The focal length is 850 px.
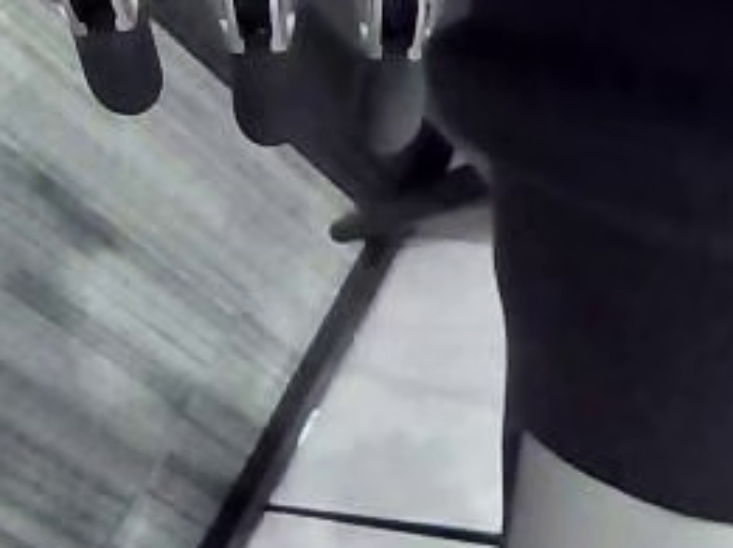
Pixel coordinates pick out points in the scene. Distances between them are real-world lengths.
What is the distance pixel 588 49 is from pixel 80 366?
61.8 centimetres

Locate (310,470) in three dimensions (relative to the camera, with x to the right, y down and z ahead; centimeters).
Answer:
(-4.2, 15.2, 66.4)

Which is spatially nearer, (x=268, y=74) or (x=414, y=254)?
(x=268, y=74)

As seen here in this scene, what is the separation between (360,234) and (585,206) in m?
0.718

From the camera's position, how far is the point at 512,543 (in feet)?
0.262

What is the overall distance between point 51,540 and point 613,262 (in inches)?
24.53

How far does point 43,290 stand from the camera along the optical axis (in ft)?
2.026

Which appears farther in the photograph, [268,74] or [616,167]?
[268,74]

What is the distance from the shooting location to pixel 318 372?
72.5 cm

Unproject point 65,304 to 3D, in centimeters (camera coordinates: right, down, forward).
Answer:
(-21.5, 2.2, 62.6)

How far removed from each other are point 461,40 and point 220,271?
644 mm

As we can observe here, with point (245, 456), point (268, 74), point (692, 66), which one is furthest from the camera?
point (245, 456)

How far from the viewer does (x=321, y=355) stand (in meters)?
0.731

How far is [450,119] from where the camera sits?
0.063 metres

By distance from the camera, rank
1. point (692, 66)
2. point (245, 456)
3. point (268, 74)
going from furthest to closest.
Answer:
point (245, 456) > point (268, 74) > point (692, 66)

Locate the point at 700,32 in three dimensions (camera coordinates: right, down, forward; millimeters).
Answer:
(20, -15, 49)

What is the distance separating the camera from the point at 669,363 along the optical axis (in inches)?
2.27

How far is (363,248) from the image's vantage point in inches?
30.46

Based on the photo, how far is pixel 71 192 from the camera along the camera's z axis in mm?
634

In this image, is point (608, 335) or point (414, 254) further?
point (414, 254)

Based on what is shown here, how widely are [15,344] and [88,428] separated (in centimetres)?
7.9

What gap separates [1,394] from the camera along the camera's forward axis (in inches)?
23.46
